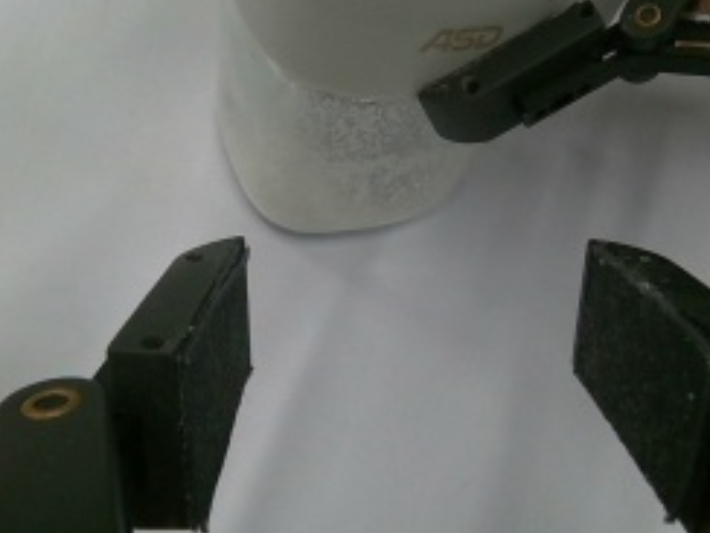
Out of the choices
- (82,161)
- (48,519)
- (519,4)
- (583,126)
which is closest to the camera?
(48,519)

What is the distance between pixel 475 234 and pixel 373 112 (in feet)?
0.215

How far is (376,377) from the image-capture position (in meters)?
0.180

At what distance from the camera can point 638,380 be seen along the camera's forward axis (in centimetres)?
8.9

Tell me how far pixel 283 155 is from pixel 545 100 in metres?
0.071

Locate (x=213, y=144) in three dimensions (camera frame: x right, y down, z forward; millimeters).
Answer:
(-46, -39, 203)

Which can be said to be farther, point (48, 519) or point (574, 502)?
point (574, 502)

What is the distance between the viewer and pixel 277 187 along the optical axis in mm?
186

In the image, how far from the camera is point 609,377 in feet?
0.323

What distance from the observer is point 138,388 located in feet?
0.228

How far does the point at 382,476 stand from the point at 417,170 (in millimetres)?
87

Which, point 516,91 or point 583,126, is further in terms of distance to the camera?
point 583,126

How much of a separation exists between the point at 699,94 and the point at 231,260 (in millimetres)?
250

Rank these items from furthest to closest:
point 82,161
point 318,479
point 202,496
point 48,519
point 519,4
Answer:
1. point 82,161
2. point 318,479
3. point 519,4
4. point 202,496
5. point 48,519

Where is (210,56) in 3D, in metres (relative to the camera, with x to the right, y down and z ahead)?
(-0.050, -0.073, 0.219)

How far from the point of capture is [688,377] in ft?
0.251

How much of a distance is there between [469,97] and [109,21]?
0.137 m

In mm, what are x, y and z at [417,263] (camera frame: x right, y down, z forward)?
(20, -1, 200)

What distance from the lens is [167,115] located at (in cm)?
20.5

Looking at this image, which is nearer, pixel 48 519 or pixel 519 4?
pixel 48 519

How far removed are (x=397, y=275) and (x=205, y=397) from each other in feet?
0.403

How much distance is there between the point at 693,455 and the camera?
0.076 m

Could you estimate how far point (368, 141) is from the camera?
6.72 inches
